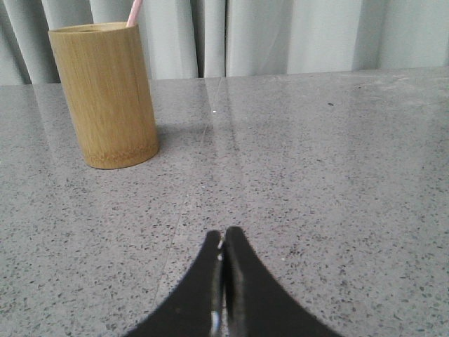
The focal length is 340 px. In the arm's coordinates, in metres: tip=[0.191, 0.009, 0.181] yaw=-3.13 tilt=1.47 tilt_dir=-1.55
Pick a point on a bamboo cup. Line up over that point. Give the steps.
Bamboo cup: at (107, 95)
Going straight down, the gripper lands: below the picture
Gap right in the picture: about -0.107 m
Gap up in the picture: about 0.209 m
Picture right, in the arm's axes = (cos(yaw), sin(yaw)) = (cos(-3.13), sin(-3.13)) = (-1.000, -0.012)
Picture up, in the arm's axes = (-sin(yaw), cos(yaw)) = (0.012, -1.000)
Move = gap right * picture right + gap up * picture up = -0.107 * (-1.000, -0.012) + 0.209 * (0.012, -1.000) = (0.110, -0.208) m
Goal = tip + move = (0.191, 0.009) + (0.110, -0.208) = (0.301, -0.199) m
Length of the move = sqrt(0.110^2 + (-0.208)^2) = 0.235 m
Lined up before moving (within 0.02 m)? 0.235 >= 0.02, so no
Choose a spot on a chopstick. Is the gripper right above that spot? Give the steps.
Chopstick: at (134, 11)
Going straight down, the gripper lands: below the picture
Gap right in the picture: about -0.077 m
Gap up in the picture: about 0.249 m
Picture right, in the arm's axes = (cos(yaw), sin(yaw)) = (cos(-3.13), sin(-3.13)) = (-1.000, -0.012)
Picture up, in the arm's axes = (-sin(yaw), cos(yaw)) = (0.012, -1.000)
Move = gap right * picture right + gap up * picture up = -0.077 * (-1.000, -0.012) + 0.249 * (0.012, -1.000) = (0.080, -0.248) m
Goal = tip + move = (0.191, 0.009) + (0.080, -0.248) = (0.271, -0.239) m
Length of the move = sqrt(0.080^2 + (-0.248)^2) = 0.261 m
Lined up (within 0.02 m)? 0.261 >= 0.02, so no
